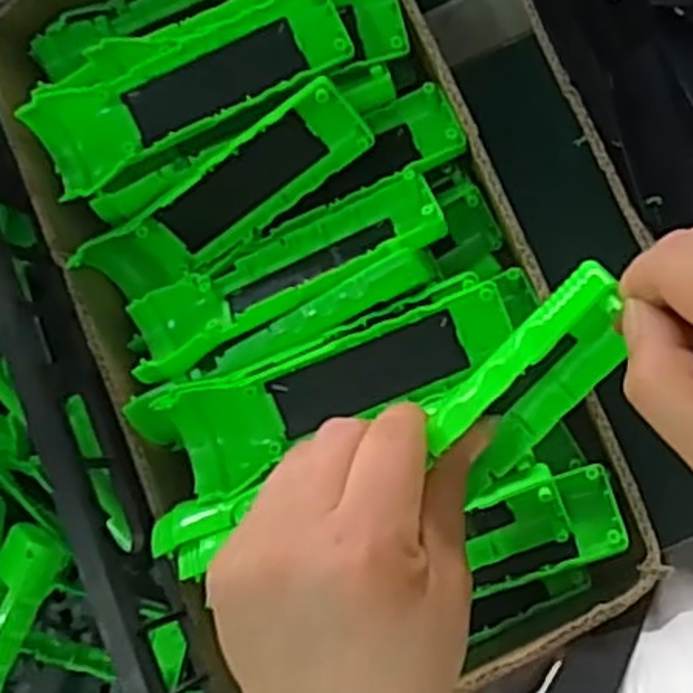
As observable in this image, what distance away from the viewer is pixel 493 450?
0.311 meters

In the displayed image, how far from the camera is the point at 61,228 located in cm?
51.0

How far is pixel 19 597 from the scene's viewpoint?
50.1 cm

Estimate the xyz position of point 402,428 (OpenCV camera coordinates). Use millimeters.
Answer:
(18, 25, 280)

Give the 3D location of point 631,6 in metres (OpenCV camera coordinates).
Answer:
(0.151, -0.180, 0.457)

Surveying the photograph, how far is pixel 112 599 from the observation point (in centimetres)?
41.8

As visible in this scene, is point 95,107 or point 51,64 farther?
point 51,64

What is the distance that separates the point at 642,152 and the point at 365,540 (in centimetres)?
29.9

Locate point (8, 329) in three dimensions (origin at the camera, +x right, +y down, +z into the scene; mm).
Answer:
(-149, -9, 442)

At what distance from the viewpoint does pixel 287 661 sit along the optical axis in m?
0.261

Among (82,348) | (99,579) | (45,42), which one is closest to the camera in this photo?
(99,579)

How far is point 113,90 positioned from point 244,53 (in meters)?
0.069

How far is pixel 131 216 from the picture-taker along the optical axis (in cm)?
48.7

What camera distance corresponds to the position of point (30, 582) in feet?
1.652

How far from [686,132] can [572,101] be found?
0.062 meters

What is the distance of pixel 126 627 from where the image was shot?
0.415 metres

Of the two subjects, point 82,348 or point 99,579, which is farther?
point 82,348

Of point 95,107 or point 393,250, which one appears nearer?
point 393,250

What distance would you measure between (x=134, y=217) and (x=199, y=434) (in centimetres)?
12.0

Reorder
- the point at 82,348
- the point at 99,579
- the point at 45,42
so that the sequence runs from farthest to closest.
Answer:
1. the point at 45,42
2. the point at 82,348
3. the point at 99,579

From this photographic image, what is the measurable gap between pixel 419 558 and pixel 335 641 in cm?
3.1

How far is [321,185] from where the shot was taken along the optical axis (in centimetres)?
47.6

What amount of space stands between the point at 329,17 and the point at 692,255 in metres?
0.296
